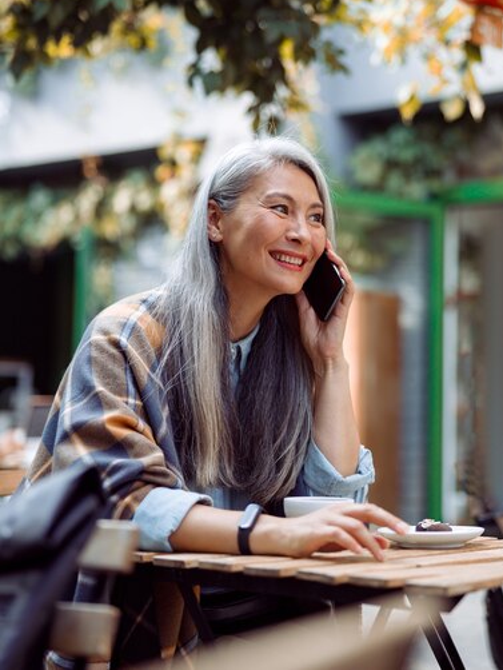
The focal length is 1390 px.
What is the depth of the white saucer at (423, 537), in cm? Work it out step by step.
Edge pixels: (378, 534), (484, 531)
Real size ≈ 18.0 cm
Apparent size = √((484 - 378)² + (534 - 531)²) = 106 px
Distance = focal length · real size / apparent size = 1390 · 18.0 / 106 = 236.0 cm
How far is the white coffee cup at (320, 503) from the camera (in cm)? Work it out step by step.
Edge pixels: (283, 503), (353, 502)
Real size ≈ 12.1 cm
Apparent size = √((353 - 283)² + (503 - 502)²) = 70 px
Distance = focal length · real size / apparent size = 1390 · 12.1 / 70 = 240.3 cm
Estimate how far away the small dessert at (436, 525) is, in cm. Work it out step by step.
Edge pixels: (416, 526), (451, 526)
Real size ≈ 6.2 cm
Apparent size = 451 - 416 = 35 px
Distance = focal length · real size / apparent size = 1390 · 6.2 / 35 = 246.2 cm
